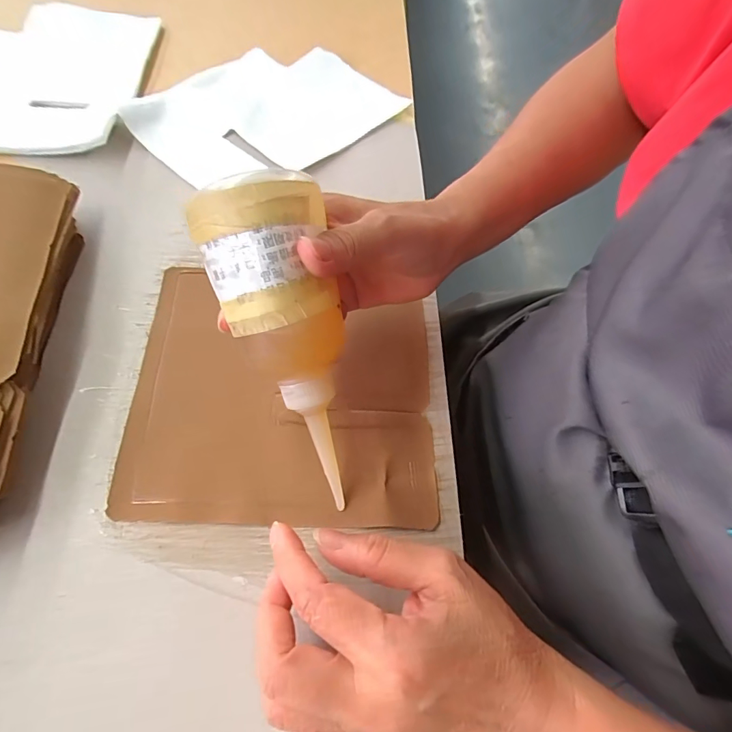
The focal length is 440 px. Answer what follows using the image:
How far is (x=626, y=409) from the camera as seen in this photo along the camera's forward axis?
21.0 cm

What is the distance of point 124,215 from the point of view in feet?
1.209

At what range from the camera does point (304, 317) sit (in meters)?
0.213

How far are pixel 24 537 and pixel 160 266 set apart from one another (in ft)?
0.673

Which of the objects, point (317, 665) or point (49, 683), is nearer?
point (317, 665)

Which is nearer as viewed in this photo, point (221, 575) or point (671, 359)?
point (671, 359)

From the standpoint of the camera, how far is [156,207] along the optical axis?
378 millimetres

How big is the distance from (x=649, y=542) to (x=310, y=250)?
230mm

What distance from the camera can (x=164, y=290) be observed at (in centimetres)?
33.3

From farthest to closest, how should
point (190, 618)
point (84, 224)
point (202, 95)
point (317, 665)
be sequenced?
1. point (202, 95)
2. point (84, 224)
3. point (190, 618)
4. point (317, 665)

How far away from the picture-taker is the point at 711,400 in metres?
0.184

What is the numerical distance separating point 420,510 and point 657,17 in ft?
1.021

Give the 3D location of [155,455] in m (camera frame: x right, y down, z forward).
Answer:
(-0.131, 0.057, 0.268)

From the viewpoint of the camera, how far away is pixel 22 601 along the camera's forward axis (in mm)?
219

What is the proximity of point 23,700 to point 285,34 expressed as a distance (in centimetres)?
88.8

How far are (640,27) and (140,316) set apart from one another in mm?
363

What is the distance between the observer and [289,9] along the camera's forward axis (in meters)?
0.716

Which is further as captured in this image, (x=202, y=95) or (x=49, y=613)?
(x=202, y=95)

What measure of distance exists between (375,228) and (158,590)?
0.225 metres

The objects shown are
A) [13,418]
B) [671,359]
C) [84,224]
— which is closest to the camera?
[671,359]

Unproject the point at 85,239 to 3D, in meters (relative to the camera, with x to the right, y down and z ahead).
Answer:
(-0.221, -0.098, 0.348)

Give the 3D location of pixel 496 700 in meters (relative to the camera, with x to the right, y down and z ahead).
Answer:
(0.054, 0.139, 0.177)

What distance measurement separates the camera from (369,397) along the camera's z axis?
300 mm
